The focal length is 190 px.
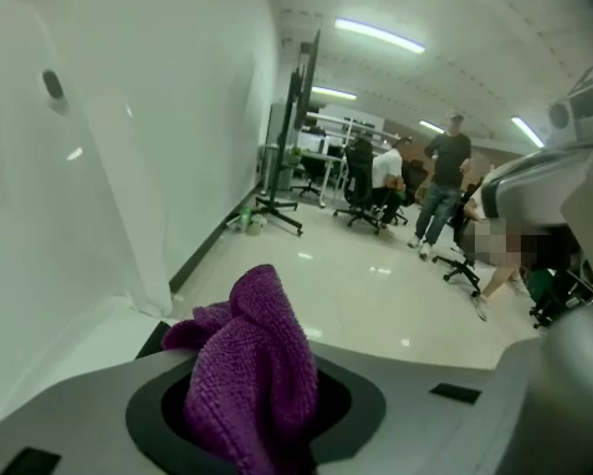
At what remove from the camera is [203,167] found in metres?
0.914

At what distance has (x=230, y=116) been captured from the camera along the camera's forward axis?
44.72 inches

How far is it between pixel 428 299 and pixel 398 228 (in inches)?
68.24

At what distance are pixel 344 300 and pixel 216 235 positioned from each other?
3.488 ft

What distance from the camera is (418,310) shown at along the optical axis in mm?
1283

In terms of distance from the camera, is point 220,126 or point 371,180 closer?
point 220,126

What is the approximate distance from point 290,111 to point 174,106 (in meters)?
1.364

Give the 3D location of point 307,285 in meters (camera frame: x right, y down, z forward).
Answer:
(0.079, 0.318, 1.241)

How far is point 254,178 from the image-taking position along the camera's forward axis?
2565mm

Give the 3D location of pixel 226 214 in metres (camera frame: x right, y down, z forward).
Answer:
(-0.609, -0.210, 1.574)

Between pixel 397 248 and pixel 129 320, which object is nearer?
pixel 129 320

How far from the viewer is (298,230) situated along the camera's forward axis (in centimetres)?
187.5

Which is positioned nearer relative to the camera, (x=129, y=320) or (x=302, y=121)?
(x=129, y=320)

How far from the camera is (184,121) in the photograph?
61.2 centimetres

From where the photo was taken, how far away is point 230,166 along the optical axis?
54.65 inches

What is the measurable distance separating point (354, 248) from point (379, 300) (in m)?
0.713

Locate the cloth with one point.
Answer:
[252, 387]

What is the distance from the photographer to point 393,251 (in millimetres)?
2097
